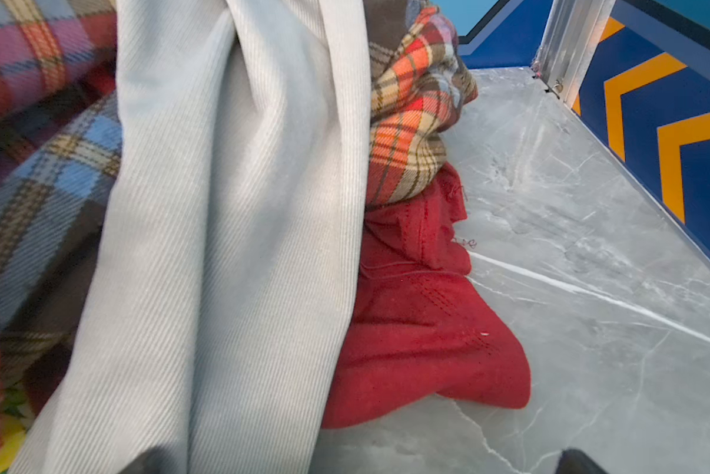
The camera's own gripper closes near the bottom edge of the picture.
Before approaching the plaid fabric at pixel (425, 86), the arm must first move 30 millimetres to the right and 68 millimetres up.
To reach the deep-red cloth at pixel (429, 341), the hand has to go right.
The plaid fabric at pixel (425, 86) appears at a camera distance of 166 millimetres.
